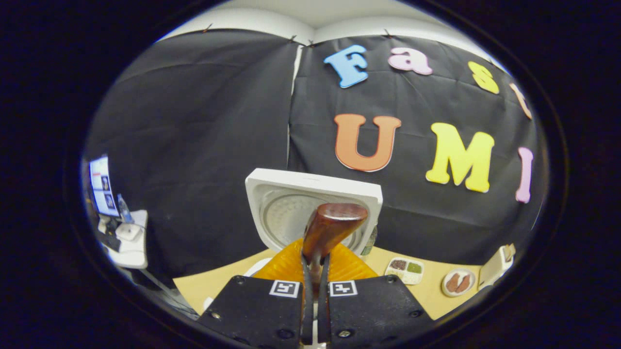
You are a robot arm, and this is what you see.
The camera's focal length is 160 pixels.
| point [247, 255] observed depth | 0.953 m |
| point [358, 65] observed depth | 0.555 m |
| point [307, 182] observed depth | 0.219 m |
